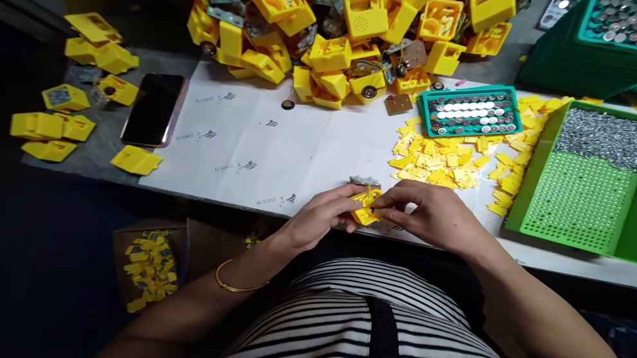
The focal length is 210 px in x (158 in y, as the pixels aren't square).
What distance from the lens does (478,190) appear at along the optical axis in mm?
255

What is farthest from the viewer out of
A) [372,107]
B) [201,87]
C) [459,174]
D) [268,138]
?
[201,87]

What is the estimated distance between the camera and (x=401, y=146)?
0.958ft

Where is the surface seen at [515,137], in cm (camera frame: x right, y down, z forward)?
(28.0, -7.9, 25.3)

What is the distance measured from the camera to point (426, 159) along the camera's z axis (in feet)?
0.903

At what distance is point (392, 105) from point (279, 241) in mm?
289

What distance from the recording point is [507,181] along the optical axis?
9.47 inches

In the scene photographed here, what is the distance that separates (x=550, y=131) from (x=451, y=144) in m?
0.133

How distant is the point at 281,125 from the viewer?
0.354m

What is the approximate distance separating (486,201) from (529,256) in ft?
0.368

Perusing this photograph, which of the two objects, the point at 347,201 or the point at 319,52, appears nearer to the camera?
the point at 347,201

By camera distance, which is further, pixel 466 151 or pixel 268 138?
pixel 268 138

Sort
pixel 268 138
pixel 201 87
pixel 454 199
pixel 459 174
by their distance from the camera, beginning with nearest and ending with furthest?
pixel 454 199, pixel 459 174, pixel 268 138, pixel 201 87

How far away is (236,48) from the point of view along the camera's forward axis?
310 mm

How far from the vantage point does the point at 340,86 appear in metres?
0.287

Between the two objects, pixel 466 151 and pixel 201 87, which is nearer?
pixel 466 151

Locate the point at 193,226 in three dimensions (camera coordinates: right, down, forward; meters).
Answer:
(-0.342, 0.181, 0.653)

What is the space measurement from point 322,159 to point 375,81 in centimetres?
15.3

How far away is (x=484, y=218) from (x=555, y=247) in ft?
0.333

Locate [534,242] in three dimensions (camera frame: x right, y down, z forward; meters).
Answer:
(0.288, 0.112, 0.219)

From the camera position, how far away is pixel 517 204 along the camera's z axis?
0.225 m

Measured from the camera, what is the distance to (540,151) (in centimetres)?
23.2

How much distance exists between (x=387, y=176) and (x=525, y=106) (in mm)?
241
